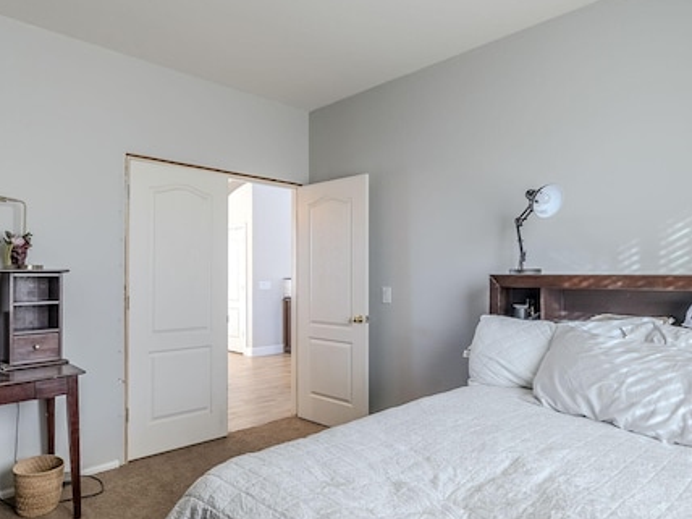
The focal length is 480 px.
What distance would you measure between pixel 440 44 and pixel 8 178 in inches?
106

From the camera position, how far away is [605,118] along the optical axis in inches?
106

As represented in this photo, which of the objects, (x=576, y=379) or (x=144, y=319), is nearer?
(x=576, y=379)

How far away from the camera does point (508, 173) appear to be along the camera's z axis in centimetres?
306

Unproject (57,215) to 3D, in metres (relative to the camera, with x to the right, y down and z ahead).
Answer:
(-1.74, -0.26, 2.76)

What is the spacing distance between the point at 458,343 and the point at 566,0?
2.02m

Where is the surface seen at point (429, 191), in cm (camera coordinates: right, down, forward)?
(57, -47, 344)

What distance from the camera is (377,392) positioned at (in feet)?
12.1

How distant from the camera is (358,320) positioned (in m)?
3.62

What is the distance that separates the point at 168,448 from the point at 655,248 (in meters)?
3.18

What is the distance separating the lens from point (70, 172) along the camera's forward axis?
2830mm

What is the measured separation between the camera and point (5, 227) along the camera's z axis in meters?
2.57

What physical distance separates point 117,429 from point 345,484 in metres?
2.36

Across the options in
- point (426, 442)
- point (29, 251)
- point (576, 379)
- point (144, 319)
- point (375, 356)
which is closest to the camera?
point (426, 442)

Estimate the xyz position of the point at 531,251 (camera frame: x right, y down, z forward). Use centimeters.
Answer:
(107, -4, 292)

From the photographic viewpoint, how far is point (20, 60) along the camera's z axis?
2660 millimetres

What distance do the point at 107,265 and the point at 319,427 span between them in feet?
6.81

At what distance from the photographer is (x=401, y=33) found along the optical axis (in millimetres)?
2976

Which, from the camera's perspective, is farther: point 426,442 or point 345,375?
point 345,375

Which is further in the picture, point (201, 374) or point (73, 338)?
point (201, 374)

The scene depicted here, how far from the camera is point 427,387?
3386 millimetres

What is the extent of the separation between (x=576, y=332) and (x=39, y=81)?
3.18 metres

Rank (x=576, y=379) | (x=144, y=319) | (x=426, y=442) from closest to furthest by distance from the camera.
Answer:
(x=426, y=442)
(x=576, y=379)
(x=144, y=319)
